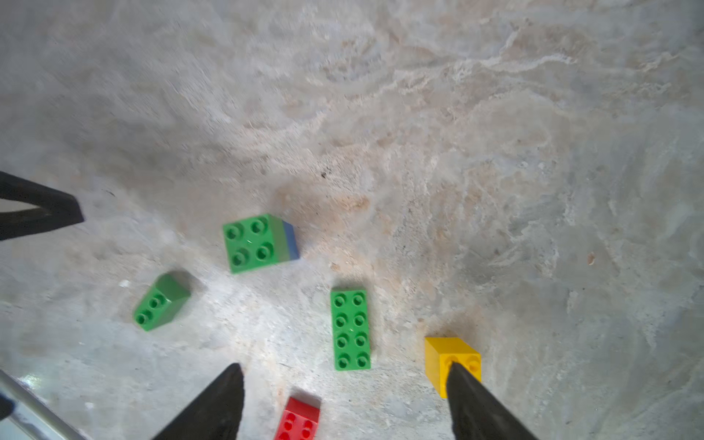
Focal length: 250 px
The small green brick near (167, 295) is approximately 29 millimeters in width.
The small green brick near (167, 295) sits 214 millimeters from the camera.
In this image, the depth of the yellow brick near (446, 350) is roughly 203 millimeters.
